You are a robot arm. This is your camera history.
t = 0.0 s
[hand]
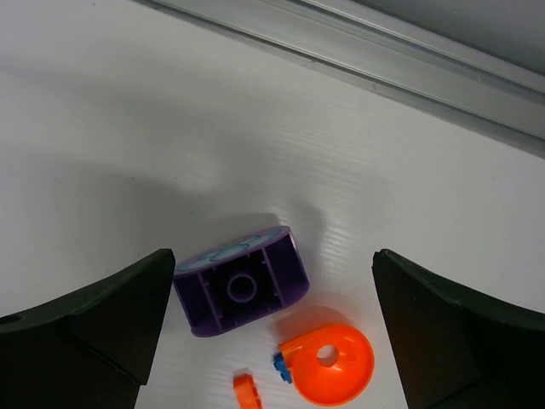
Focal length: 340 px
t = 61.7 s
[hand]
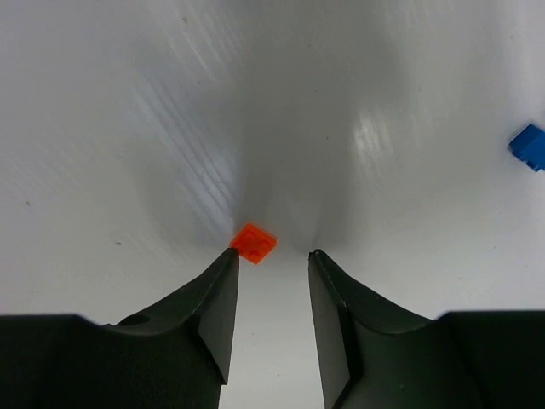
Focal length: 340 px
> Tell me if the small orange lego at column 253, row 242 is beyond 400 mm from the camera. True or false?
False
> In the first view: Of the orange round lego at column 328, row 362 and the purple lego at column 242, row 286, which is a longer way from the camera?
The orange round lego sits farther back.
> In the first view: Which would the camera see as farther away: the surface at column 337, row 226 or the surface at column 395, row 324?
The surface at column 337, row 226, it's more distant.
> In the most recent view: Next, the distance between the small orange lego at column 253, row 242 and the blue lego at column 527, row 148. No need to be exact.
It's about 111 mm.
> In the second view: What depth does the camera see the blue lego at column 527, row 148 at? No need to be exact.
It's roughly 116 mm from the lens.
